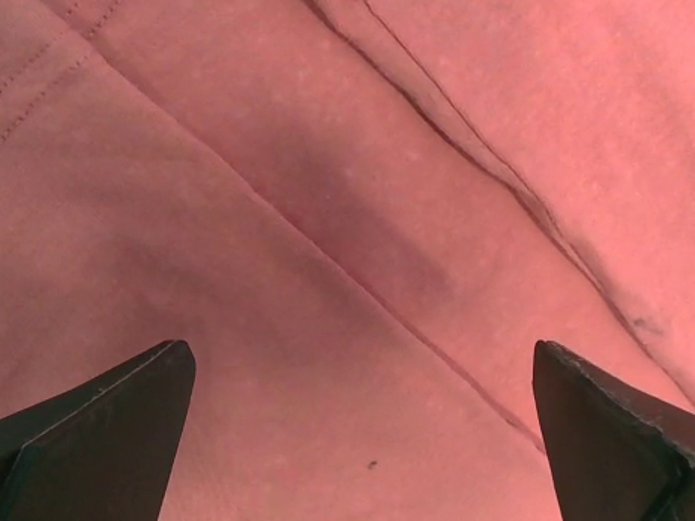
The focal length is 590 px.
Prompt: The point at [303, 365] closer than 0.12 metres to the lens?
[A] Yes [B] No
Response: B

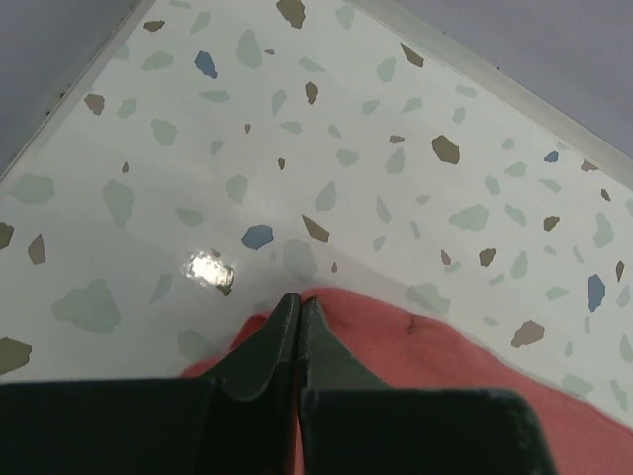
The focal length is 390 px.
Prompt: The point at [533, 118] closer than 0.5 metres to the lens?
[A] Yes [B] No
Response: A

